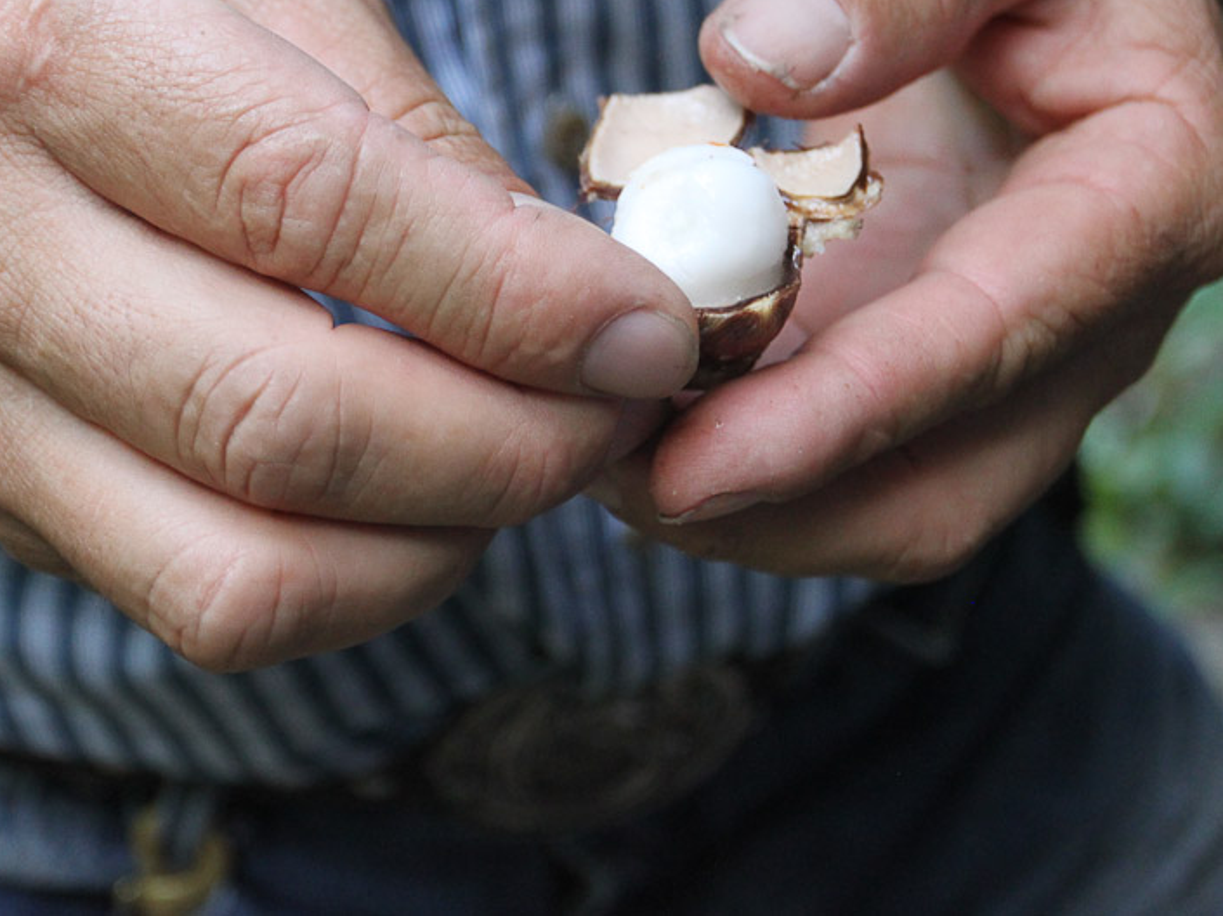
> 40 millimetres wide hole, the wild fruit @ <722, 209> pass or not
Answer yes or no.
yes
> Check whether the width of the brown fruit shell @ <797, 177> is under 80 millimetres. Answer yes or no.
yes
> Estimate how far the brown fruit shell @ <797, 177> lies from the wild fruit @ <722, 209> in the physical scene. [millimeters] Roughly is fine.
I get 27 millimetres.
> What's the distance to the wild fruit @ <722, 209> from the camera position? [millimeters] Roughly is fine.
The wild fruit @ <722, 209> sits about 255 millimetres away.
